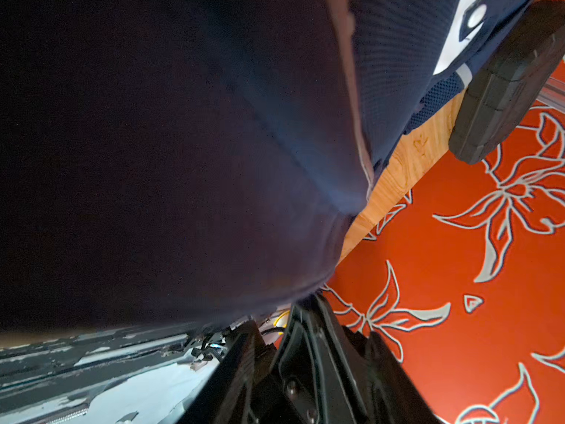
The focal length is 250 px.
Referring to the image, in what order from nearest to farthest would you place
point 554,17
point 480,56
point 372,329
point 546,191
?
point 480,56 < point 554,17 < point 546,191 < point 372,329

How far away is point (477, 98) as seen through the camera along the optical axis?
370 mm

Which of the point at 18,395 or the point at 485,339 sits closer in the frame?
the point at 18,395

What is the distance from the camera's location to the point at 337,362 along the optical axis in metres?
0.140

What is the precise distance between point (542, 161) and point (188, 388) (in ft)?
3.095

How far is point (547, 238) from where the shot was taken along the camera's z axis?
47.2cm

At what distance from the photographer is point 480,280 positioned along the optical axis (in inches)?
20.90

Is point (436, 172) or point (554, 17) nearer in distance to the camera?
point (554, 17)

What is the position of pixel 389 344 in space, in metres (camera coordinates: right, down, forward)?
(0.278, 0.318, 0.623)

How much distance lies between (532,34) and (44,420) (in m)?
0.799

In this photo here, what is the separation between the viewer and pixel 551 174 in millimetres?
482

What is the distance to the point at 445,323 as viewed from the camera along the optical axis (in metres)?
0.558

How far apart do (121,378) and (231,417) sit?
1.406ft

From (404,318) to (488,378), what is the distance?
0.622 ft

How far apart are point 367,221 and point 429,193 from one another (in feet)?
0.714

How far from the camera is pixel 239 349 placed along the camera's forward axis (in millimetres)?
86

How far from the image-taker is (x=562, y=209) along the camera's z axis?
0.464 metres

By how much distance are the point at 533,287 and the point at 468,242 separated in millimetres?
139

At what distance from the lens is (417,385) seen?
0.574m

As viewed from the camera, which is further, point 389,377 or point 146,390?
point 146,390

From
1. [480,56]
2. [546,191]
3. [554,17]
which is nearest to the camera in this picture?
[480,56]

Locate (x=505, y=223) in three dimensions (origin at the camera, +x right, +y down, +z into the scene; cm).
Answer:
(51.1, 2.6, 51.8)

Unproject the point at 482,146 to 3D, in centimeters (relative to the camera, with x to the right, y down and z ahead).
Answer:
(38.0, -11.5, 42.8)
